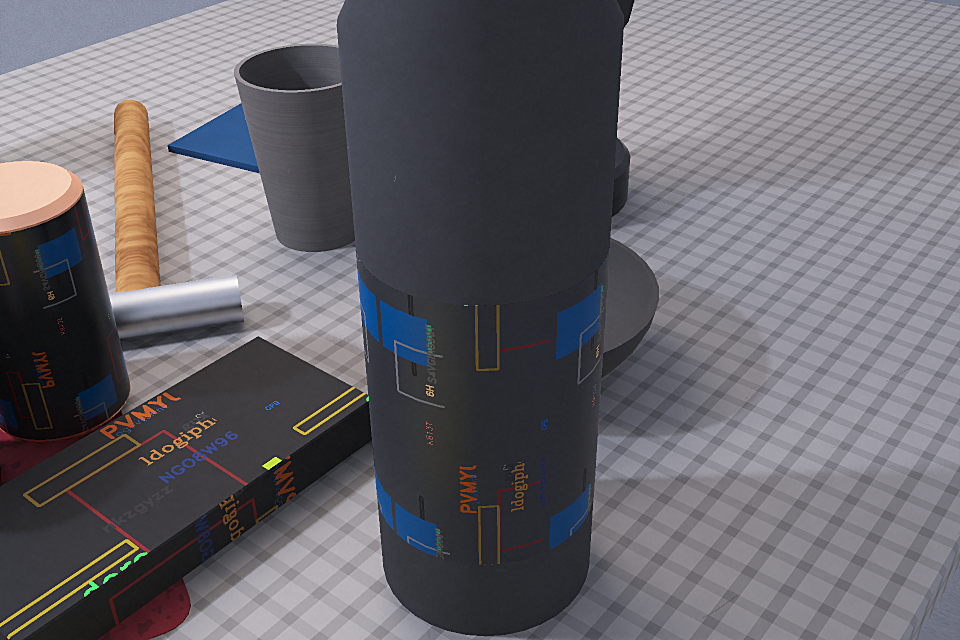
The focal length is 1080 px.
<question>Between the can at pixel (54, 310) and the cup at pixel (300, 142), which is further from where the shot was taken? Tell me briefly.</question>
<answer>The more distant is the cup.</answer>
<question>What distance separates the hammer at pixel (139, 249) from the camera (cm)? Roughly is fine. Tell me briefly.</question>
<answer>About 63 centimeters from the camera.</answer>
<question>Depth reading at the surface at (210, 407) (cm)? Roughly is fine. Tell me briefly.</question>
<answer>Maybe 51 centimeters.</answer>
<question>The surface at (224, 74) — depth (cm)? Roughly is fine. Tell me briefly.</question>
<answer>The camera is 93 centimeters from the surface at (224, 74).</answer>
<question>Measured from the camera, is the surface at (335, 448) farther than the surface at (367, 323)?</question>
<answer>yep</answer>
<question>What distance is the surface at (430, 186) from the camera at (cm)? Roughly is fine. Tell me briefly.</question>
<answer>Roughly 32 centimeters from the viewpoint.</answer>
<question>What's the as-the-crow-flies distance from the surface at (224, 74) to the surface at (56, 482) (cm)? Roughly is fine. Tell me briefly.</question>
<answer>It comes to 54 centimeters.</answer>
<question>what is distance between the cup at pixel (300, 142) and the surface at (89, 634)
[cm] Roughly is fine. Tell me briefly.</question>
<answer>31 centimeters</answer>
